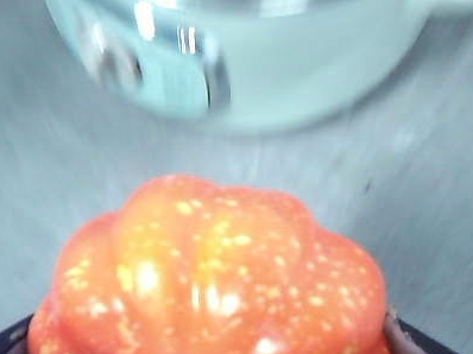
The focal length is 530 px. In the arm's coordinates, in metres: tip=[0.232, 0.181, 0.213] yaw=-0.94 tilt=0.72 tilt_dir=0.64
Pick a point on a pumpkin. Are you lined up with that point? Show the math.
Pumpkin: at (210, 347)
Going straight down, the gripper lands at: (213, 328)
Gap right in the image: about 0.000 m
Gap up in the image: about -0.009 m
Image right, in the arm's axes = (cos(yaw), sin(yaw)) = (cos(-0.94), sin(-0.94)) = (0.590, -0.808)
Image up, in the arm's axes = (-sin(yaw), cos(yaw)) = (0.808, 0.590)
Move = gap right * image right + gap up * image up = 0.000 * (0.590, -0.808) + (-0.009) * (0.808, 0.590) = (-0.007, -0.005) m
Target = tip + move = (0.232, 0.181) + (-0.007, -0.005) = (0.225, 0.176) m
Distance to move = sqrt((-0.007)^2 + (-0.005)^2) = 0.009 m
Lined up (within 0.02 m)? 0.009 < 0.02, so yes
